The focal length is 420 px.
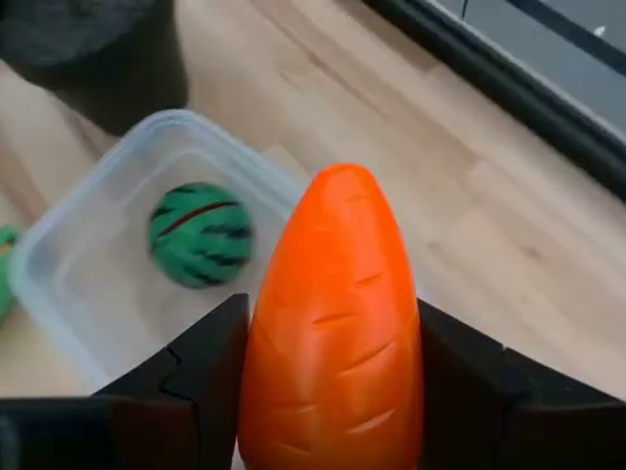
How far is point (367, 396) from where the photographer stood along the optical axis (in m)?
0.074

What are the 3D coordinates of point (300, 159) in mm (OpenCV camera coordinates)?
(-9, -53, 301)

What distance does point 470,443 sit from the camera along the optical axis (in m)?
0.073

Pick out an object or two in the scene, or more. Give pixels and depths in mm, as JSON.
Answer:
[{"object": "orange carrot", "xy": [333, 313], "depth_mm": 78}]

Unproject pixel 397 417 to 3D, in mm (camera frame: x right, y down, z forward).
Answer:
(15, 32, 75)

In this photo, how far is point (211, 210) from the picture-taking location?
0.729 ft

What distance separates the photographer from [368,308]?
0.079m

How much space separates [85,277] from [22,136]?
143 millimetres

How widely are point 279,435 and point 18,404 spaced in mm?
49

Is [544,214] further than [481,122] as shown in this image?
No

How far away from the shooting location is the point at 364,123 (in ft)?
1.013

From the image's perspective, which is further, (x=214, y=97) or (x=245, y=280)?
(x=214, y=97)

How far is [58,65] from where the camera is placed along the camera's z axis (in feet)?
0.729

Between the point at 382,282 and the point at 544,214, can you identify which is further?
the point at 544,214

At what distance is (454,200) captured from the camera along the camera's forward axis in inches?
11.17

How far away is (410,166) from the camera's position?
11.58 inches

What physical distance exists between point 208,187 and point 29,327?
16.0cm

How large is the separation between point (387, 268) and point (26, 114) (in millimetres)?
370
